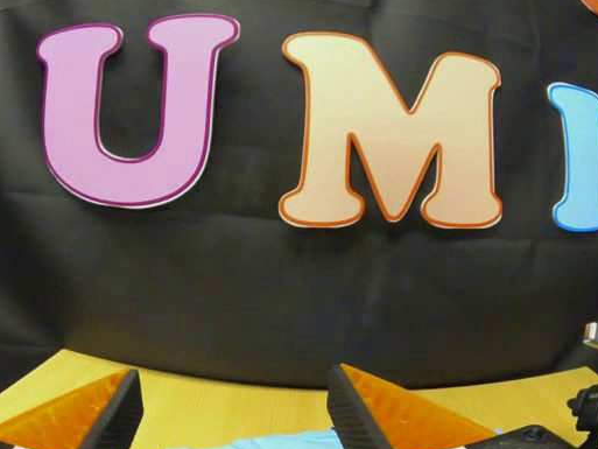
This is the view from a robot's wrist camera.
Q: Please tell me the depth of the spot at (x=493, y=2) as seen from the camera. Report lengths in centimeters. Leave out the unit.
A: 48.5
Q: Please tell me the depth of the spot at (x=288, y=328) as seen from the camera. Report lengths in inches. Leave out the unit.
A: 20.9
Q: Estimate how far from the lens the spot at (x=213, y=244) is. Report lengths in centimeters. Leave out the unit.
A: 49.1
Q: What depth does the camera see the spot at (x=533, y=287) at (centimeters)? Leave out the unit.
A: 53.3
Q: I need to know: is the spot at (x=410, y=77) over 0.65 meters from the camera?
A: No
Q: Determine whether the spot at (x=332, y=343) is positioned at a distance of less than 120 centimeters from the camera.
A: Yes
